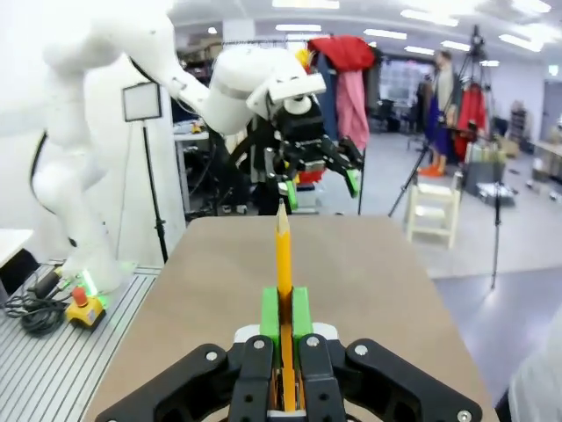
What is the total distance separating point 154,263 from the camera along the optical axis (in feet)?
6.71

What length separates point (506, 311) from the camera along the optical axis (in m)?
1.73

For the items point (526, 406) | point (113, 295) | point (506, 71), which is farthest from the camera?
point (506, 71)

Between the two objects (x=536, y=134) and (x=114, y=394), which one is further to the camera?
(x=536, y=134)

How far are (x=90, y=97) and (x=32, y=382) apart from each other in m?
1.56

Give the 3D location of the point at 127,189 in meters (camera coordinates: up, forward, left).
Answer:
(0.174, 1.756, 0.922)

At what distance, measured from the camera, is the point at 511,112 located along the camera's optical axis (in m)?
5.00

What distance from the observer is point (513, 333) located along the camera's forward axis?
1.55m

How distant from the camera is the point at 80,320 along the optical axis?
68.1 cm

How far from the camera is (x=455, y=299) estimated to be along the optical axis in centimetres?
193.0

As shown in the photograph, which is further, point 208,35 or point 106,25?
point 208,35

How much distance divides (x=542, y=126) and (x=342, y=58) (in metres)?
5.77

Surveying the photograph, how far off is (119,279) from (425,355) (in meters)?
0.81

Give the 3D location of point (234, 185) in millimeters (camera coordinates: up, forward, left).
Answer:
(327, 3168, 469)

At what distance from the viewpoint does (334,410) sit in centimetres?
7.8

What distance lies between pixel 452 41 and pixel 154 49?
6.11 meters

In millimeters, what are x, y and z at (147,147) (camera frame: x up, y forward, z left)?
(245, 1012, 463)

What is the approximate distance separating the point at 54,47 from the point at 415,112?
229.80 inches

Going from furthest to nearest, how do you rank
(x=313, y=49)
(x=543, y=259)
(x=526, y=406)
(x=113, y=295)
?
(x=543, y=259)
(x=313, y=49)
(x=113, y=295)
(x=526, y=406)

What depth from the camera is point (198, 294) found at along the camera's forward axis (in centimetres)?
61.9

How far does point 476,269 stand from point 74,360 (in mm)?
2615

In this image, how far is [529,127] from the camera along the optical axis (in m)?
4.89

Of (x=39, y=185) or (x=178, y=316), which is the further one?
(x=39, y=185)
